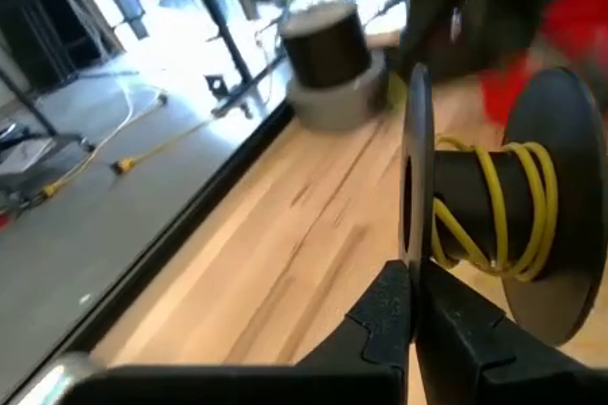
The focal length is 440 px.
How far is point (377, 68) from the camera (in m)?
0.544
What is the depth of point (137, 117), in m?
3.018
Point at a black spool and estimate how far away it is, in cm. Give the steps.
Pixel: (321, 30)
Edges: (313, 7), (339, 85)
Size in the image = sqrt((339 - 313)**2 + (85 - 7)**2) = 82 px
True size ~ 9.8 cm
Depth = focal length * true size / size in the image = 440 * 9.8 / 82 = 52.6 cm
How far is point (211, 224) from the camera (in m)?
0.485
